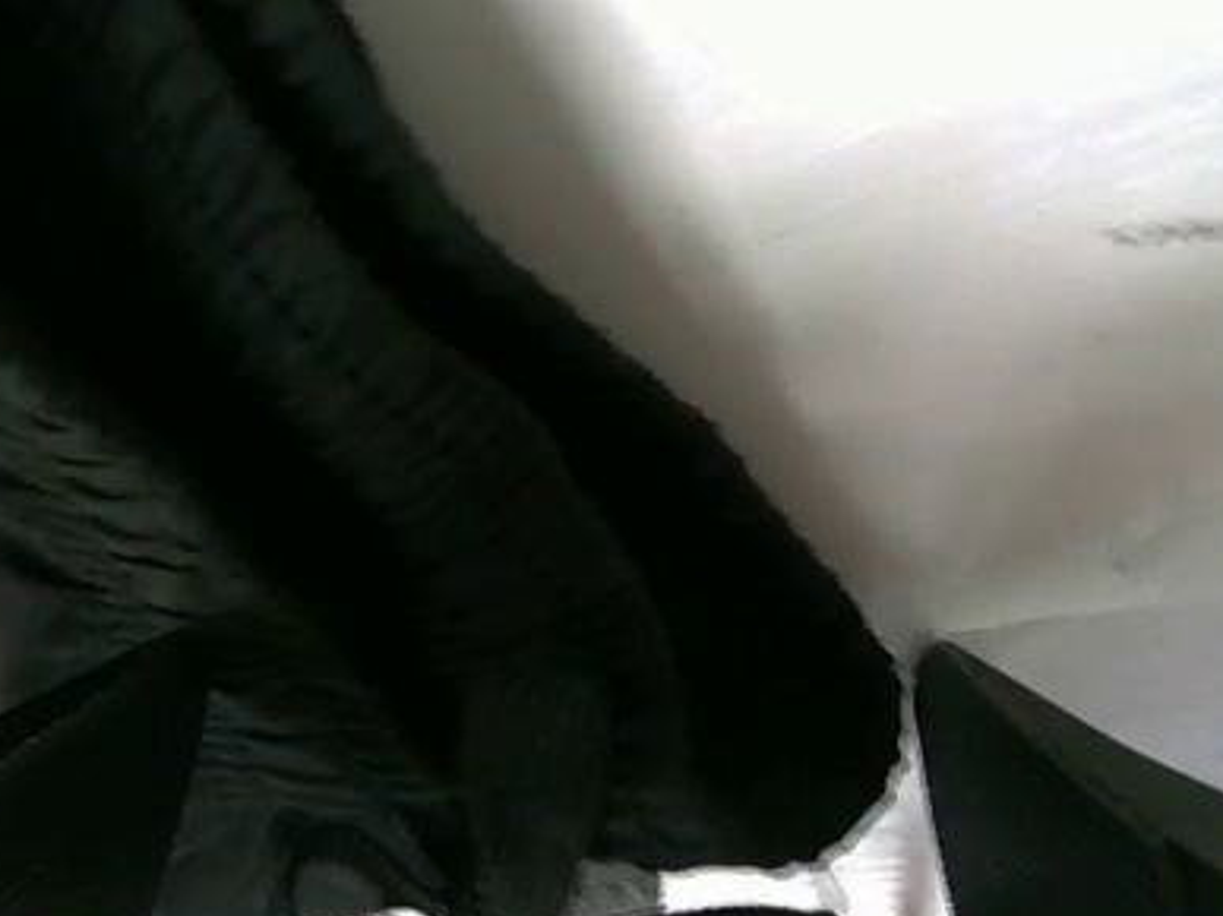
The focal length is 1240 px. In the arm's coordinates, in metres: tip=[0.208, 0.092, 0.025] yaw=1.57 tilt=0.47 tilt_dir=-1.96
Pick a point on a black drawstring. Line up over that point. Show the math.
Black drawstring: pixel (532, 753)
Spot straight below the gripper: (555, 658)
Offset right in the picture ≈ 0.003 m
Offset up in the picture ≈ -0.004 m
Picture right, in the arm's axes = (cos(yaw), sin(yaw)) = (cos(1.57), sin(1.57)) = (0.001, 1.000)
Picture up, in the arm's axes = (-sin(yaw), cos(yaw)) = (-1.000, 0.001)
Move = offset right × picture right + offset up × picture up = 0.003 × (0.001, 1.000) + (-0.004) × (-1.000, 0.001) = (0.004, 0.003) m
New position = tip + move = (0.208, 0.092) + (0.004, 0.003) = (0.212, 0.095) m
Distance to move = √(0.004² + 0.003²) = 0.005 m
Lined up before moving (within 0.02 m)? 0.005 < 0.02, so yes
